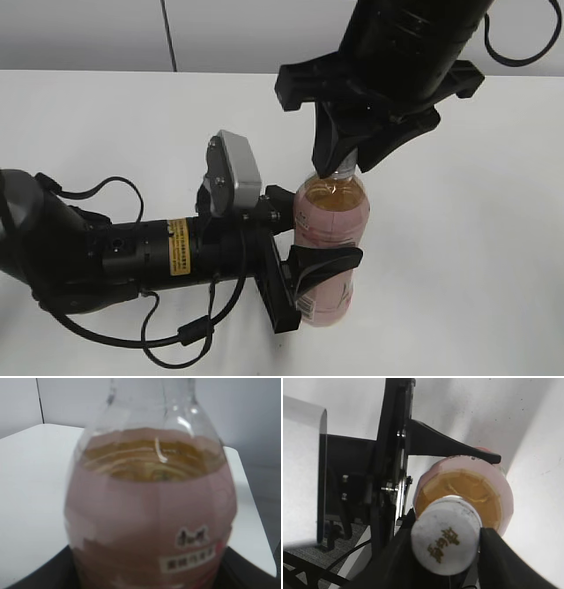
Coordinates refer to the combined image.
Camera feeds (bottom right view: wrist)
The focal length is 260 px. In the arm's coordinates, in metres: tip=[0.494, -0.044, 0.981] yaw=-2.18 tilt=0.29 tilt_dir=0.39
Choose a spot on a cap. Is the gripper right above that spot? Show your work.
Cap: at (446, 541)
Where the gripper would land: (447, 548)
Offset right in the picture ≈ 0.003 m
Offset up in the picture ≈ 0.011 m
Picture right, in the arm's axes = (cos(yaw), sin(yaw)) = (cos(-2.18), sin(-2.18)) = (-0.572, -0.820)
Picture up, in the arm's axes = (-sin(yaw), cos(yaw)) = (0.820, -0.572)
Move = offset right × picture right + offset up × picture up = 0.003 × (-0.572, -0.820) + 0.011 × (0.820, -0.572) = (0.007, -0.009) m
New position = tip + move = (0.494, -0.044) + (0.007, -0.009) = (0.501, -0.053) m
Distance to move = √(0.007² + (-0.009)²) = 0.011 m
Lined up (within 0.02 m)? 0.011 < 0.02, so yes
